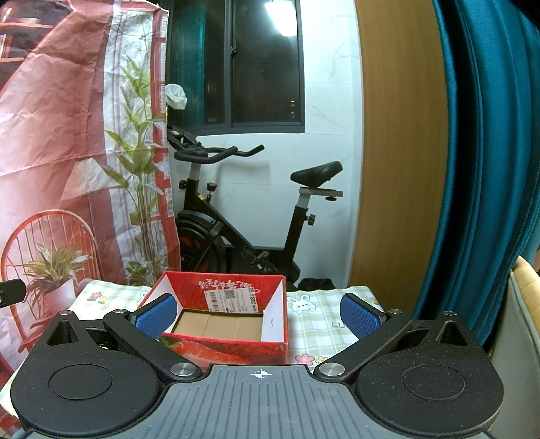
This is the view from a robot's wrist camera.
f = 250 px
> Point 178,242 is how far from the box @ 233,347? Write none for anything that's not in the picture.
The box @ 233,347 and point 178,242 sit about 100.3 cm from each other.
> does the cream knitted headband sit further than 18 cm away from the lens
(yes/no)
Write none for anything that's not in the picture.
none
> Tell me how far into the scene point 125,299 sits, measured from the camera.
From the lens, point 125,299 is about 70.2 cm away.
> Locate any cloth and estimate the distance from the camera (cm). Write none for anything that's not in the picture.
320,324, 61.8 cm
